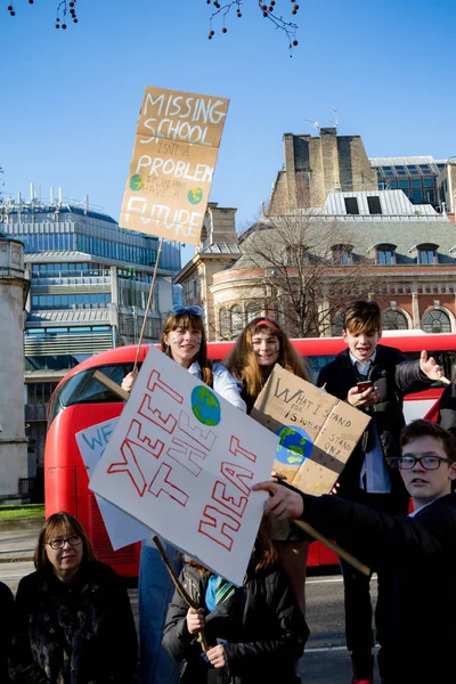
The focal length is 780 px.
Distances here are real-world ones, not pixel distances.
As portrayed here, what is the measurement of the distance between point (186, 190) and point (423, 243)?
48.8 meters

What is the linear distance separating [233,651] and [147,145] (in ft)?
9.94

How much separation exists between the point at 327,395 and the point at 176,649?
1520 mm

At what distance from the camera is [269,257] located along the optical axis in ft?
123

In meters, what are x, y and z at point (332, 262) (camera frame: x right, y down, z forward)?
(5.48, -4.16, 41.12)

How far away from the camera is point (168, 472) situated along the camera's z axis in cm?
275

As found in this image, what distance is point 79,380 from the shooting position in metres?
10.7

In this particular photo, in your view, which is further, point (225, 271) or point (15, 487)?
point (225, 271)

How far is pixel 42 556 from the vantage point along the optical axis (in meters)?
3.85

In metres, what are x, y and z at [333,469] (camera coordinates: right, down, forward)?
(0.57, 0.69, 4.25)

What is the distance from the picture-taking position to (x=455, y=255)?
51406 millimetres

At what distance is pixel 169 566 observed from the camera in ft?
11.0

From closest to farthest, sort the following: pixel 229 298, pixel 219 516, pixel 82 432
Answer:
1. pixel 219 516
2. pixel 82 432
3. pixel 229 298

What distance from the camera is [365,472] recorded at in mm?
4688

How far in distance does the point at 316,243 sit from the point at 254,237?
3340 millimetres

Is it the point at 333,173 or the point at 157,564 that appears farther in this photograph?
the point at 333,173

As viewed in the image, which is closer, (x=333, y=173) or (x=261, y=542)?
(x=261, y=542)

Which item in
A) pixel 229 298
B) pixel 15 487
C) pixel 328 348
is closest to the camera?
pixel 328 348

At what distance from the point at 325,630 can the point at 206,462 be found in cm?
414

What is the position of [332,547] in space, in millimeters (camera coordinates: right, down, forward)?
(369, 727, 2768)

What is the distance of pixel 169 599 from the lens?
169 inches

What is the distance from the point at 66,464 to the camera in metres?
10.3

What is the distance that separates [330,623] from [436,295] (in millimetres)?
44345
